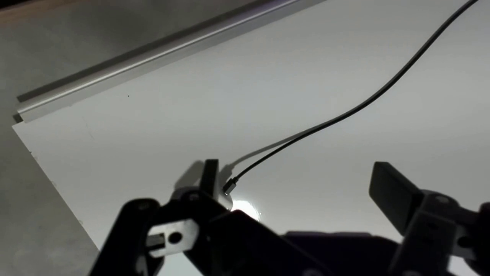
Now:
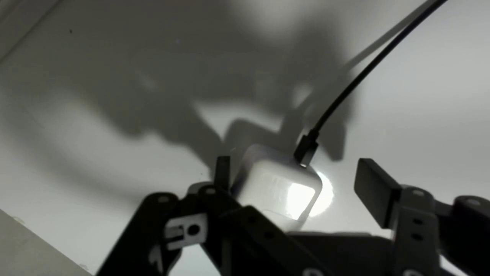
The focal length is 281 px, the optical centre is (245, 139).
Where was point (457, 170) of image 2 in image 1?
[306, 218]
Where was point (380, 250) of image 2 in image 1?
on the gripper
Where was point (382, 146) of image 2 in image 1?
[270, 195]
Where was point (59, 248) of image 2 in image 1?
[69, 206]
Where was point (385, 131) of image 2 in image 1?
[273, 187]
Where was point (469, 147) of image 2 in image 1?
[313, 207]
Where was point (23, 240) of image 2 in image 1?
[48, 195]
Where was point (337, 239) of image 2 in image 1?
on the gripper
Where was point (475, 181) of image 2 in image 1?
[314, 226]
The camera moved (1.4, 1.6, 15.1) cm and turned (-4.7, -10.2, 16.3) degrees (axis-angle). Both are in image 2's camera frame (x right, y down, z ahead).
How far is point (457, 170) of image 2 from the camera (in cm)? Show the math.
Same point in image 1: (306, 218)
Lens distortion: small
With the camera's turn undone = (306, 218) rotated by (4.7, 10.2, -16.3) degrees = (377, 170)
Disparity in x = 377 - 457 = -80 px
Pixels from centre = 377 - 245 = 132 px
Depth = (focal length · move right - pixels from centre · move ahead) / disparity = (281 · 1.4 - 132 · 15.1) / (-80) = (393.4 - 1993.2) / (-80) = -1599.8 / (-80) = 20.0 cm
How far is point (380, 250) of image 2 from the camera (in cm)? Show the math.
Same point in image 1: it moves with the camera, so can't triangulate
Depth by eye ≈ 8.9 cm
